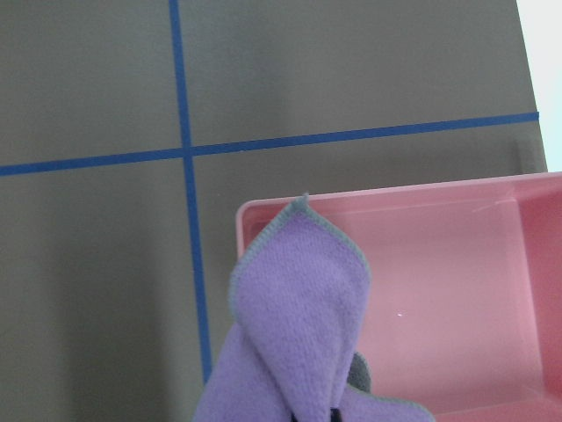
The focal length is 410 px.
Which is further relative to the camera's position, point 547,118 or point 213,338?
point 547,118

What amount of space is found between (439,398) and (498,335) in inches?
3.67

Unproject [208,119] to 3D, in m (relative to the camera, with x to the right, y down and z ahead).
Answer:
(-0.079, -0.097, 0.434)

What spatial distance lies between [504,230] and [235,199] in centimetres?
29.8

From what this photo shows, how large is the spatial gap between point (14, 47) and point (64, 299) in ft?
0.877

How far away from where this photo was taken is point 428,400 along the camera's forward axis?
0.423 meters

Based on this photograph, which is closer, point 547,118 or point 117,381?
point 117,381

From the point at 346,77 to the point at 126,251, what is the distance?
300 millimetres

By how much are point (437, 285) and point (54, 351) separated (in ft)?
1.302

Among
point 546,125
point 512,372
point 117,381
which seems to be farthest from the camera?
point 546,125

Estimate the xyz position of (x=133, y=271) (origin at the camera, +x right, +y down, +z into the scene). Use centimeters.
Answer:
(-15.1, 6.2, 41.3)

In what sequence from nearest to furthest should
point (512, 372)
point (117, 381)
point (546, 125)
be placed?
point (117, 381) → point (512, 372) → point (546, 125)

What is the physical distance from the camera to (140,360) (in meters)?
0.405

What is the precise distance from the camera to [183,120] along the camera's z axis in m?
0.432

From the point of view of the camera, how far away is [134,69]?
0.432 metres

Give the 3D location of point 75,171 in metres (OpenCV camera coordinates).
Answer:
(-0.213, -0.039, 0.417)

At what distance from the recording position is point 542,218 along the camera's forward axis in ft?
1.404

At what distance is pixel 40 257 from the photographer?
0.406m

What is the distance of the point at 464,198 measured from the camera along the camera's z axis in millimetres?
442

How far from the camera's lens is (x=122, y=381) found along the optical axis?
0.402 metres

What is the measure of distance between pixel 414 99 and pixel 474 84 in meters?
0.076

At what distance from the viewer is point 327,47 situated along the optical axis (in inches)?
17.86

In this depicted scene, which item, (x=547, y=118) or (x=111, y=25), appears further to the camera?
(x=547, y=118)
